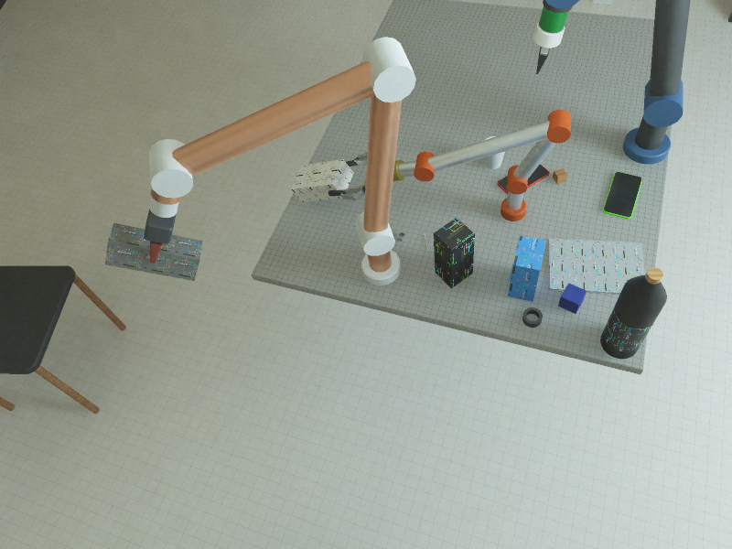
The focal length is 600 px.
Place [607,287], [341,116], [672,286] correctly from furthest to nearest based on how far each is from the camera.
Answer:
[672,286] → [341,116] → [607,287]

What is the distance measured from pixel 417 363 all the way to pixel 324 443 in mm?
478

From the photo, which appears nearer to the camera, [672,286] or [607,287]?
[607,287]

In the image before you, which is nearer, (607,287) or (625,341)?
(625,341)

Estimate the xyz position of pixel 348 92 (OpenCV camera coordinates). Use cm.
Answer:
(-3.3, -33.9, 111.9)

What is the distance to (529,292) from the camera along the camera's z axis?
152.2 centimetres

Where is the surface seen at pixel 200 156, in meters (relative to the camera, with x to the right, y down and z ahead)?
(-0.327, -0.234, 1.185)

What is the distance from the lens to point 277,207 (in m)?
2.930

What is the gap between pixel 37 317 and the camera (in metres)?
2.169

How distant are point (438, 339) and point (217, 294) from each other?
3.323 feet

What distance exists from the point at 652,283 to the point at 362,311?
4.837 ft

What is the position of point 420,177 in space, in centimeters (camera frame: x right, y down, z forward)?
(14.2, -25.5, 156.5)

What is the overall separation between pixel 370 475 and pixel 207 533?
61.4 centimetres

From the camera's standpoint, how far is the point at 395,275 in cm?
162.5

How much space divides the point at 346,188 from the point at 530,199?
534 mm

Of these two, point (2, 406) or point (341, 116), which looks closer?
point (341, 116)

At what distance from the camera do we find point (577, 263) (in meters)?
1.589

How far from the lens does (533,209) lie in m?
1.714

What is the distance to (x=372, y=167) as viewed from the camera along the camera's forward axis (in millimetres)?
1301

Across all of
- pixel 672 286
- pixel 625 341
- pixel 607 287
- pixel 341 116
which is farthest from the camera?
pixel 672 286

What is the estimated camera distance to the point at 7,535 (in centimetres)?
221.5

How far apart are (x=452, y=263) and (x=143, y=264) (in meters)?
0.738

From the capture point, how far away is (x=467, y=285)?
5.268ft
